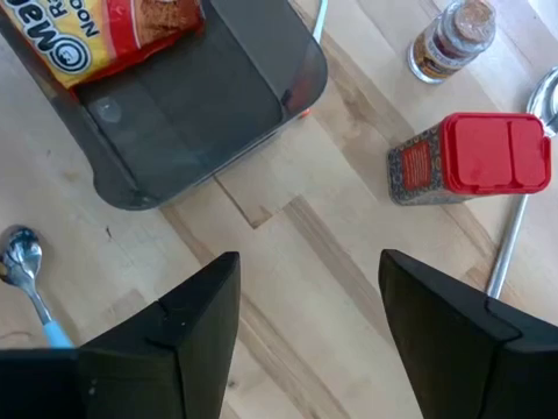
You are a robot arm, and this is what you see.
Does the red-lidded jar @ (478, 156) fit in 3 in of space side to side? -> yes
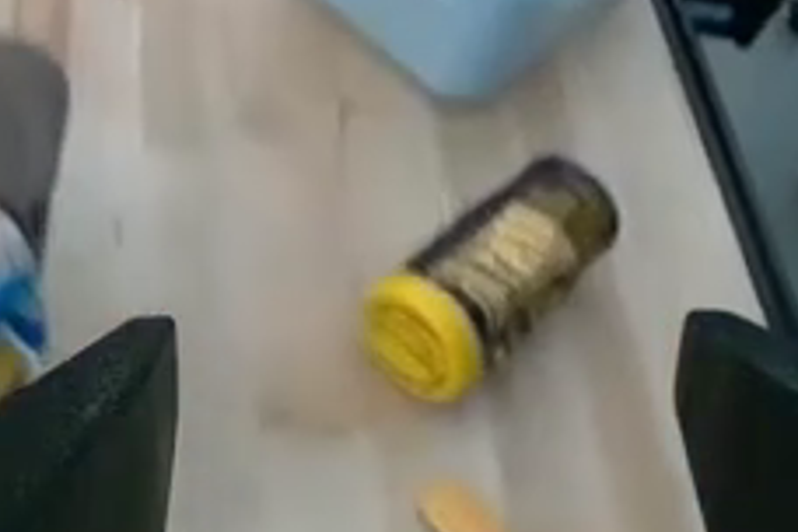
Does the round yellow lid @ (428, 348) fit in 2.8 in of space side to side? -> yes
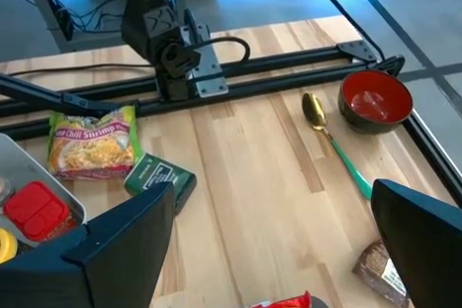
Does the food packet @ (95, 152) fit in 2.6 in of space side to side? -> no
